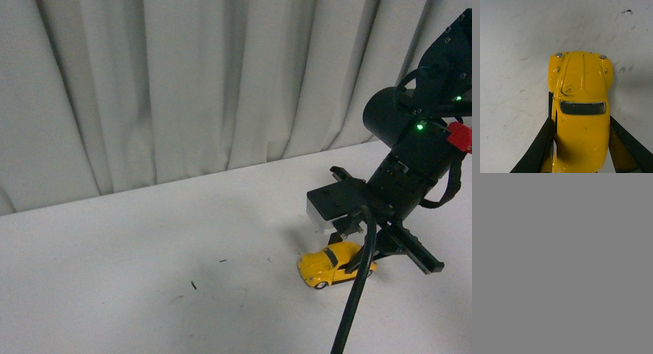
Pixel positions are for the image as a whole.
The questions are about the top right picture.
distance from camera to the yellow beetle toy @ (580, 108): 8.6 centimeters
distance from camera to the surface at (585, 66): 9.1 centimeters
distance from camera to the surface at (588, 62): 9.2 centimeters
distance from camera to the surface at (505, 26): 11.0 centimeters
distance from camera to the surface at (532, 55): 11.5 centimeters
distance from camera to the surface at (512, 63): 11.4 centimeters
